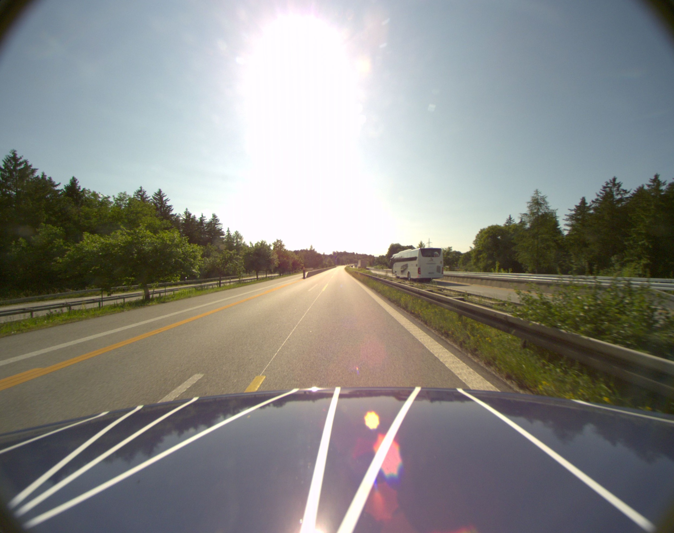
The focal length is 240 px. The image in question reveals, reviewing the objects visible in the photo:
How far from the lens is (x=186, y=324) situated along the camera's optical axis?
7256 mm

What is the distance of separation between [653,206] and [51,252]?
77441 mm

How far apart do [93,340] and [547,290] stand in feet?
63.2

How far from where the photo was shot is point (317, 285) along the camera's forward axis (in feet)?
69.6

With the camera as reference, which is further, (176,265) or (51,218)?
(51,218)

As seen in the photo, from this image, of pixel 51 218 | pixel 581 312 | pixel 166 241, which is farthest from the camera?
pixel 51 218

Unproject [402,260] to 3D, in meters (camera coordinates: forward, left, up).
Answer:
(29.70, -8.06, 1.04)

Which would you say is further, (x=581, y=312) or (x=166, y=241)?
(x=166, y=241)

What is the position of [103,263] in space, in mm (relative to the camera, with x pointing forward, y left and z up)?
(12314, 12206, 308)

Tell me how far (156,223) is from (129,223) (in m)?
4.11

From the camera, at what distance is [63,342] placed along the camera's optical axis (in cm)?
565

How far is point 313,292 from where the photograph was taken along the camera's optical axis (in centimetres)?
1516

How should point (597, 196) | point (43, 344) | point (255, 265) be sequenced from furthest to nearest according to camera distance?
point (597, 196)
point (255, 265)
point (43, 344)

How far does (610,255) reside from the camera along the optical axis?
5299cm

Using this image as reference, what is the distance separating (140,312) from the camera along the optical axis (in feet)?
31.1

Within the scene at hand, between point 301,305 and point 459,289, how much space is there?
42.8ft

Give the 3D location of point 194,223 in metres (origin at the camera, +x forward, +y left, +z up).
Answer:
(65.68, 40.02, 12.59)

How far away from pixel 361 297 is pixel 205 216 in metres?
76.4

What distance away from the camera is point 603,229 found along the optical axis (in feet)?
172

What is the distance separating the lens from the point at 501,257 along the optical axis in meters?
65.9

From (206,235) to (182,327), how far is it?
78469 mm

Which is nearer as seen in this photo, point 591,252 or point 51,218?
point 51,218

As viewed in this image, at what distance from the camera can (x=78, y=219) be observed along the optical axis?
119 ft
